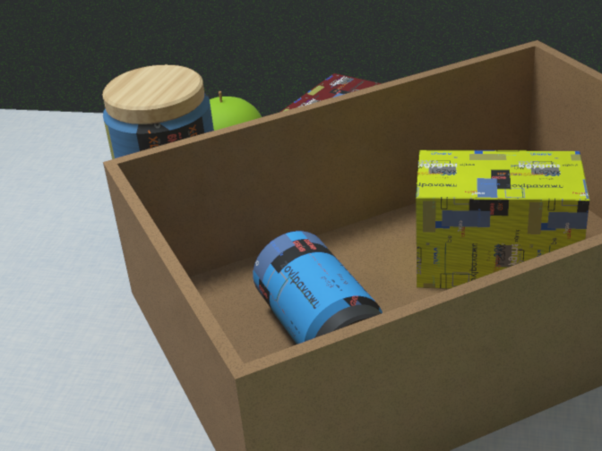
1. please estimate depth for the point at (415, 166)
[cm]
79
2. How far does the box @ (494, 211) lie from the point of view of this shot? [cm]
67
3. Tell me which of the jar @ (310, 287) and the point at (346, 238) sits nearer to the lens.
jar @ (310, 287)
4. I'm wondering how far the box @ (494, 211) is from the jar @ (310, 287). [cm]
15
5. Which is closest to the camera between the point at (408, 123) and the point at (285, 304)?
point at (285, 304)
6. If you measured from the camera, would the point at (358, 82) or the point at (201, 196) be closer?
point at (201, 196)
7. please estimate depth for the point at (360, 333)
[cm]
50
